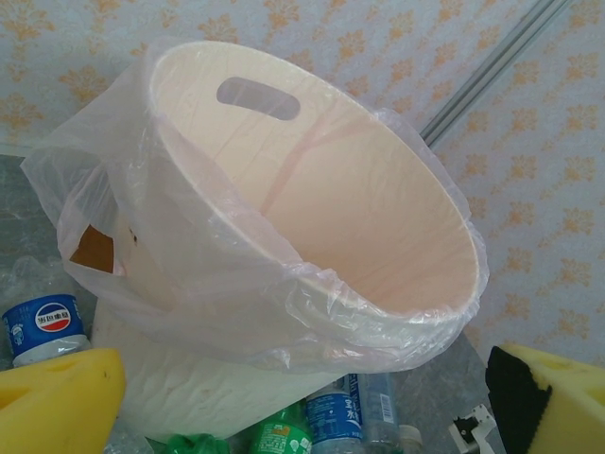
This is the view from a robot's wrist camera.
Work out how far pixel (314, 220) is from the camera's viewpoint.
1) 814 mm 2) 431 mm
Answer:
2) 431 mm
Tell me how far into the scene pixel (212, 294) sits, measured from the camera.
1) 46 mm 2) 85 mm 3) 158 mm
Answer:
3) 158 mm
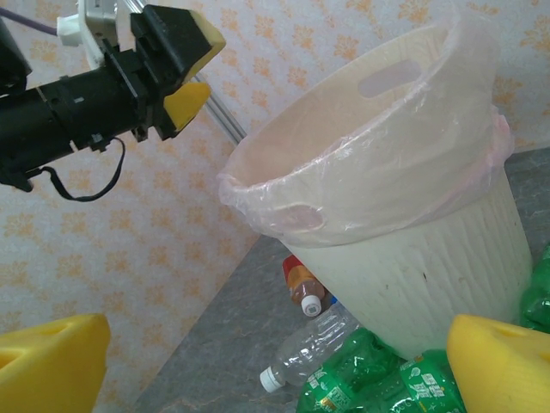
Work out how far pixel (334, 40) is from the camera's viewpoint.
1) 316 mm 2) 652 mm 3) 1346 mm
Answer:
2) 652 mm
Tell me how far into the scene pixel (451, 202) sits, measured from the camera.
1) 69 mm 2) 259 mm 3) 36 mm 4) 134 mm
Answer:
2) 259 mm
